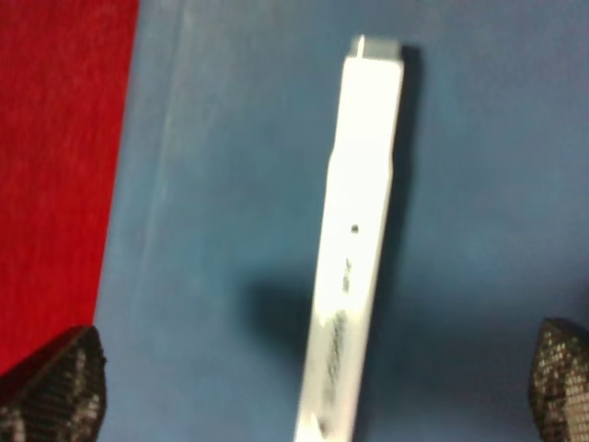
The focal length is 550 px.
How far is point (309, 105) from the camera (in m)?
0.148
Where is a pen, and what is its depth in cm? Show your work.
Position in the image: (358, 239)
Edge pixels: (320, 237), (382, 245)
Span in pixels = sqrt((382 - 320)**2 + (245 - 237)**2) = 63 px
Actual span ~ 1.6 cm
Depth = focal length * actual span / span in pixels = 550 * 1.6 / 63 = 14.0 cm
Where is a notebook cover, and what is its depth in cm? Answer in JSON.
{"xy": [222, 184], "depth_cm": 15.8}
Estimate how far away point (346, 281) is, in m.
0.146
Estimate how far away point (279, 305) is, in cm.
16.7
